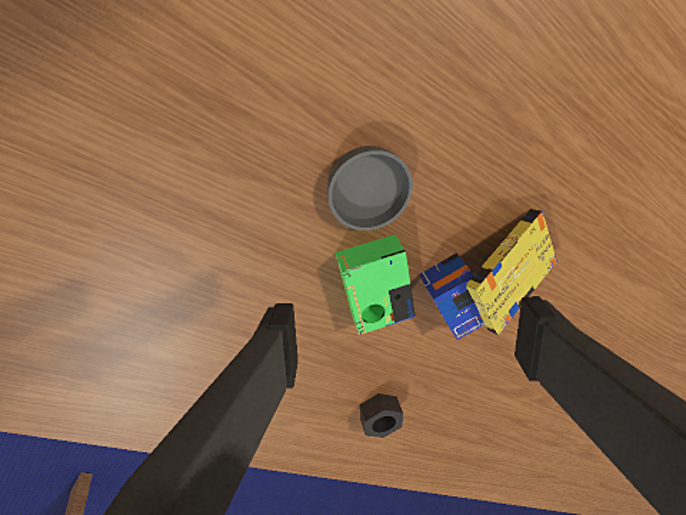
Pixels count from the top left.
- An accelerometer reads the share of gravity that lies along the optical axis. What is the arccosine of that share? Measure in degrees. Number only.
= 36
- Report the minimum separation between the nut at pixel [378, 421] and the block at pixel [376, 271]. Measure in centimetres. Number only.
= 11.1
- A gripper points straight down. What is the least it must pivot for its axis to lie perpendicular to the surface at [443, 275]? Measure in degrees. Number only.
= 90
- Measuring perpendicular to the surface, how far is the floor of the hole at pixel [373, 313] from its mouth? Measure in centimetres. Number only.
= 1.5
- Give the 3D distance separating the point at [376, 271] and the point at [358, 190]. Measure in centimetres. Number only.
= 6.0
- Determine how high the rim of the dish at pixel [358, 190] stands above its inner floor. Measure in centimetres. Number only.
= 1.0
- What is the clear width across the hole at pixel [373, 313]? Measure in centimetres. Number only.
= 1.9
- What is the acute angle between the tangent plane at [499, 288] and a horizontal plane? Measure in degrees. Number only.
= 26
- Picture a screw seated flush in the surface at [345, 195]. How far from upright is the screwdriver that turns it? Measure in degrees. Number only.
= 0
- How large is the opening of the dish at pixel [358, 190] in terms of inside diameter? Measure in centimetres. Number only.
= 5.4
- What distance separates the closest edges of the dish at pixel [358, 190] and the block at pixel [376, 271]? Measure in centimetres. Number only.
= 1.9
